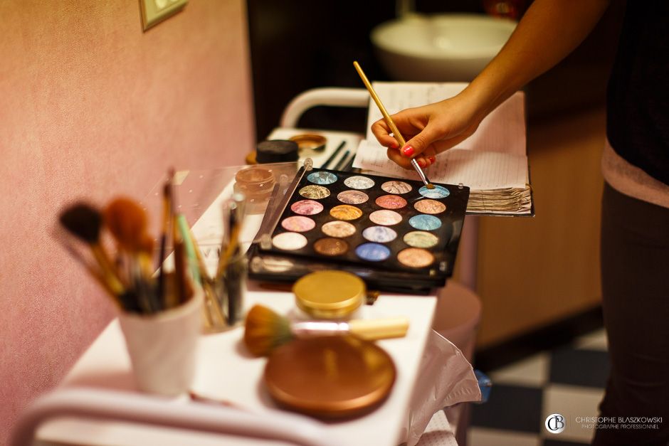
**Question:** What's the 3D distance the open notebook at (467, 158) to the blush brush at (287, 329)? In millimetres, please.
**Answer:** Looks like 408 mm.

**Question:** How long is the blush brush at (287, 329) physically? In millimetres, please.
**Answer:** close to 148 mm

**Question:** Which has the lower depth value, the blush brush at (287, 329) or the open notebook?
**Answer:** The blush brush sits closer.

